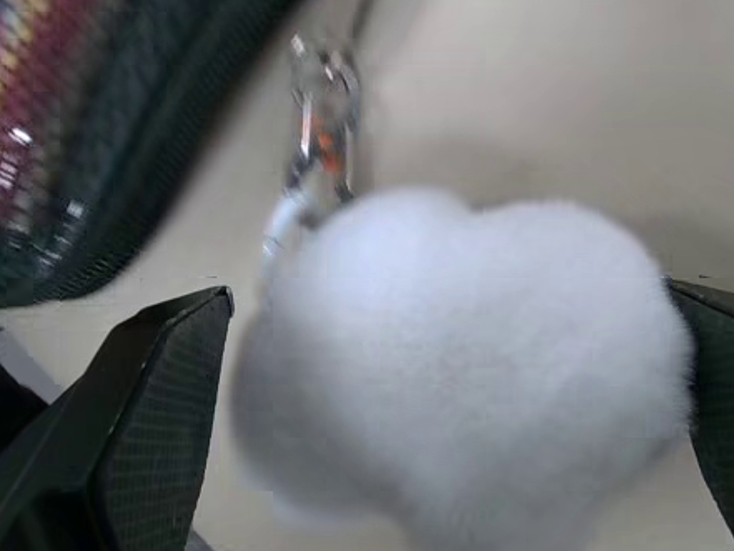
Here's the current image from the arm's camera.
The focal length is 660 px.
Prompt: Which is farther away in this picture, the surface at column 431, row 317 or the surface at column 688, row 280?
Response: the surface at column 688, row 280

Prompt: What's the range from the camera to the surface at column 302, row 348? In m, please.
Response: 0.090 m

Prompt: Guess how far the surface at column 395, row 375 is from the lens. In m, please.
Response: 0.084 m

